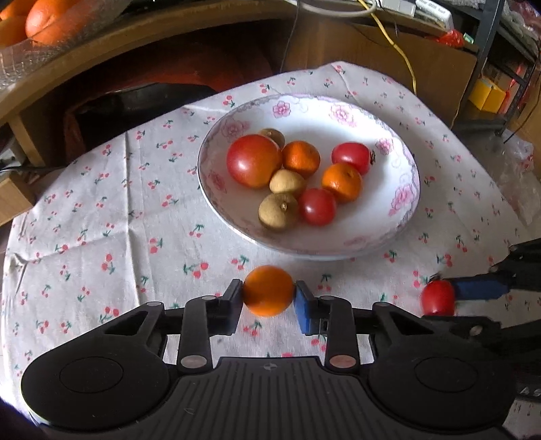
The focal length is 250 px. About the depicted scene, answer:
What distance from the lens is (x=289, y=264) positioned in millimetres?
180

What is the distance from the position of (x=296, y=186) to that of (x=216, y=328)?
0.379 feet

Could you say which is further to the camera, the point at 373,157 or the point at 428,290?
the point at 373,157

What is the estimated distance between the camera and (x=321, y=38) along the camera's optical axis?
267mm

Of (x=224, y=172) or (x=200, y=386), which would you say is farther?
(x=224, y=172)

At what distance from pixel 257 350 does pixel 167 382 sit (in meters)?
0.110

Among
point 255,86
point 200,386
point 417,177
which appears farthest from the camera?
point 255,86

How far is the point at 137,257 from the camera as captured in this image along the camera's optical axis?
0.180 metres

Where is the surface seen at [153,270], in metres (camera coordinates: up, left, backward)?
(-0.032, 0.088, -0.175)

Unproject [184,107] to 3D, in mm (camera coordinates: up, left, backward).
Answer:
(150, 106, -274)

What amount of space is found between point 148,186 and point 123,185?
31 mm

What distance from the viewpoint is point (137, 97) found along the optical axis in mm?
291

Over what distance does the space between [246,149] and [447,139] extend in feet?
0.878

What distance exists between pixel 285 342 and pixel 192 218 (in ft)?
0.394

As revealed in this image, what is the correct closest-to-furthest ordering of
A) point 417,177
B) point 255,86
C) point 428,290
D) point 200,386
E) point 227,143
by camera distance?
point 200,386 → point 428,290 → point 417,177 → point 227,143 → point 255,86

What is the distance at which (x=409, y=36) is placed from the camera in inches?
10.90

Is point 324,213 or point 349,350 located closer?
point 349,350

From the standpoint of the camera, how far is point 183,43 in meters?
0.291

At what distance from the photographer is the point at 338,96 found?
0.930ft

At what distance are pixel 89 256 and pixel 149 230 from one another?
6.3 cm

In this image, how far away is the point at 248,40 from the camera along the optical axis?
0.400 m

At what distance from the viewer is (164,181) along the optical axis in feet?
0.726

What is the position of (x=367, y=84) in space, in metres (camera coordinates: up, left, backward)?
(0.199, -0.135, -0.289)
